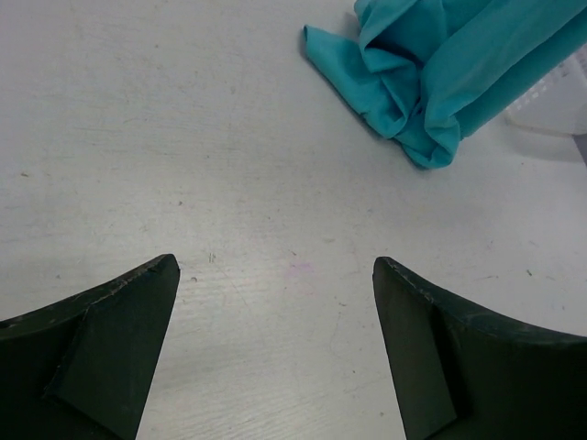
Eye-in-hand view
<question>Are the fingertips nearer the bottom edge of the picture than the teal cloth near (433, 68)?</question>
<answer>Yes</answer>
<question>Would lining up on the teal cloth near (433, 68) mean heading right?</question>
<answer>Yes</answer>
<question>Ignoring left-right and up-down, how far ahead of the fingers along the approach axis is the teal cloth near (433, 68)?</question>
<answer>25.6 cm</answer>
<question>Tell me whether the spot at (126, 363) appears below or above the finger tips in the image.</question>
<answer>Below</answer>
